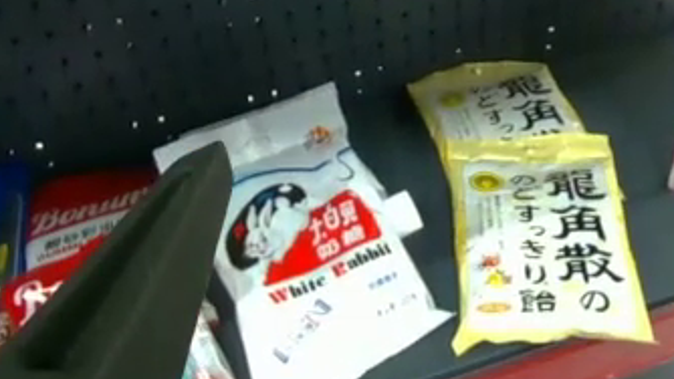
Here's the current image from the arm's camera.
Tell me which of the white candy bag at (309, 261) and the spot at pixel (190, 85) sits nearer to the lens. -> white candy bag at (309, 261)
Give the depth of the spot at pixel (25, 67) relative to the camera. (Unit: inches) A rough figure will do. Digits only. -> 20
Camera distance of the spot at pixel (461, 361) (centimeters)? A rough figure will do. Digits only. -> 42
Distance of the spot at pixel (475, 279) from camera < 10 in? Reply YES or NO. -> NO.
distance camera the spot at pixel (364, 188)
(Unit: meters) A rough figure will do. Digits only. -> 0.48
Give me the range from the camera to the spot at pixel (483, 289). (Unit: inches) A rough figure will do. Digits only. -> 17
